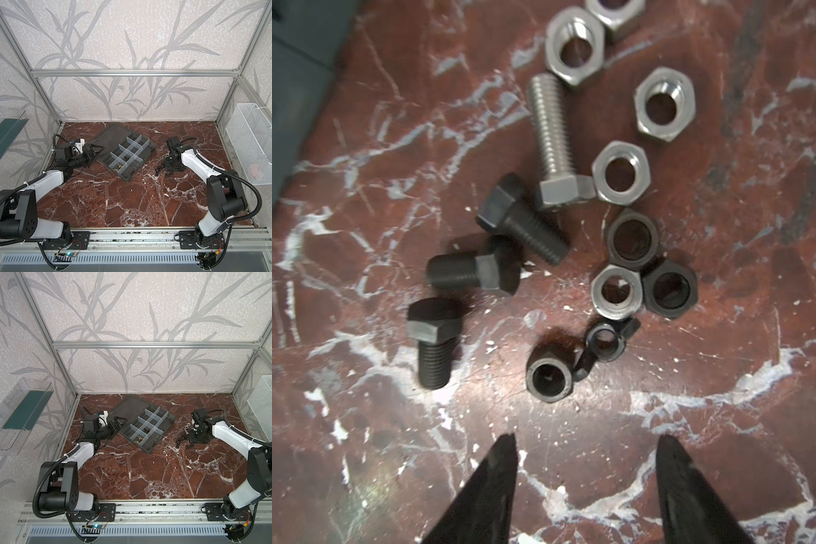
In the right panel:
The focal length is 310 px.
Straight-line distance, gripper fingertips to the loose screws at x=434, y=345?
Around 0.088 m
How far should you strafe to line up with the nuts at x=620, y=171?
0.019 m to the right
Would the nuts at x=620, y=171 remain out ahead of the end effector after it moves 0.12 m forward? Yes or no?
No
In the wrist cam view, is the nuts at x=620, y=171 up or down from where the gripper points, and by how much?
0.063 m up
